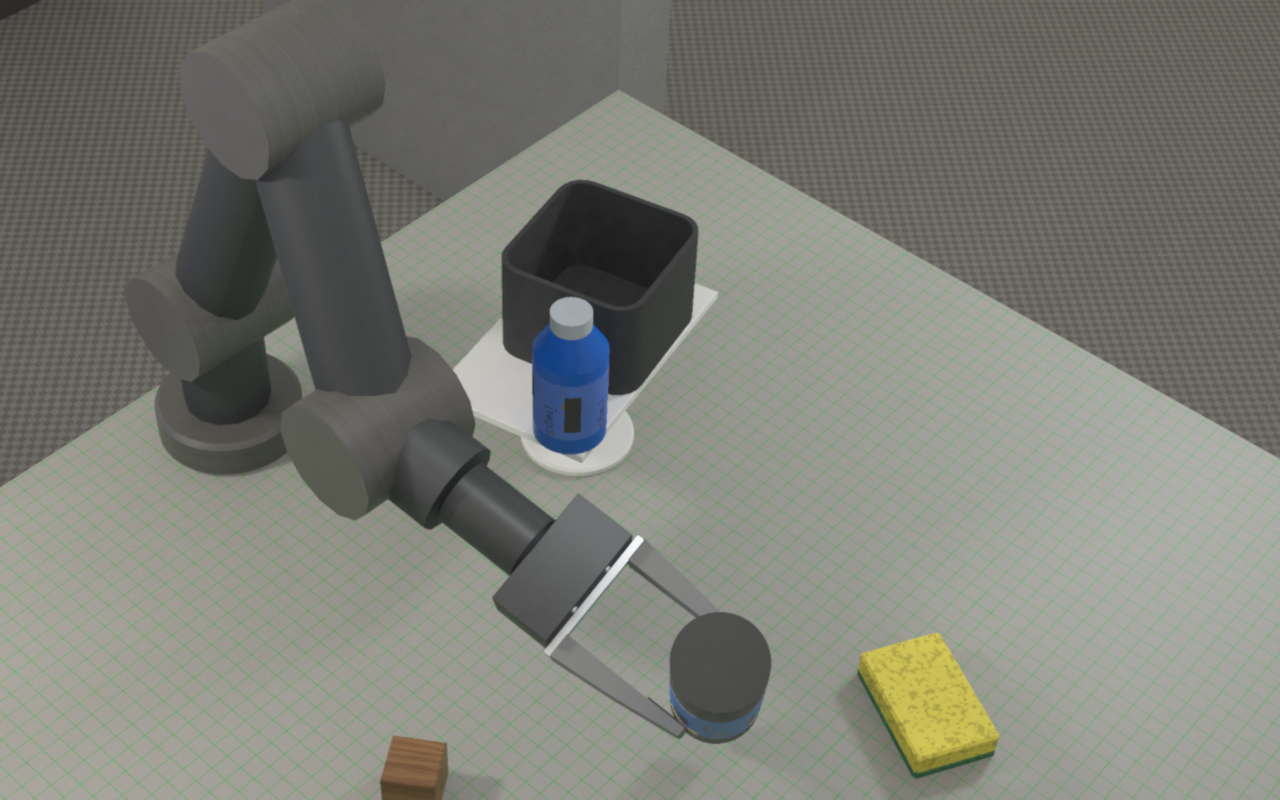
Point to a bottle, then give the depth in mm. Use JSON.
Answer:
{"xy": [718, 676], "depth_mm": 1168}

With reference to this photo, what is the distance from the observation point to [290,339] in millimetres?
1681

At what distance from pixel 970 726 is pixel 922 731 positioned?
0.04 metres

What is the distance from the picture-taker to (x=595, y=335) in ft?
4.59

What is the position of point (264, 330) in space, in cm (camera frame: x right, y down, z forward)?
(-28.4, -5.3, 150.9)

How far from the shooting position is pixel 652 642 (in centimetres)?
146.7

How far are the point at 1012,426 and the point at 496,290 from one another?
457mm

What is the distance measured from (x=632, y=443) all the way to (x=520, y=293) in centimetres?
19.4

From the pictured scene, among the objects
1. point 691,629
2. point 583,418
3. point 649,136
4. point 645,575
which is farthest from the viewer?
point 649,136

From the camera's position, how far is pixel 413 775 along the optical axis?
1.33 m

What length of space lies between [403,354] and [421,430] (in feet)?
0.17

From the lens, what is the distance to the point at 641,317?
4.754 feet

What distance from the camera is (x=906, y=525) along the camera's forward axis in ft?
5.11

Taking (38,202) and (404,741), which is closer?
(404,741)

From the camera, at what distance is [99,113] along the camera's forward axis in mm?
3102

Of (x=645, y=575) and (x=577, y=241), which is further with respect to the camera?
(x=577, y=241)

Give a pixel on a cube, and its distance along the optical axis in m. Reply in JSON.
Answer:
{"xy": [414, 770], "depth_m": 1.335}

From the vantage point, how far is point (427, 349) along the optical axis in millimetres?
1329

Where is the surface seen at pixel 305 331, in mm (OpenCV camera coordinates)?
(-217, -45, 1295)
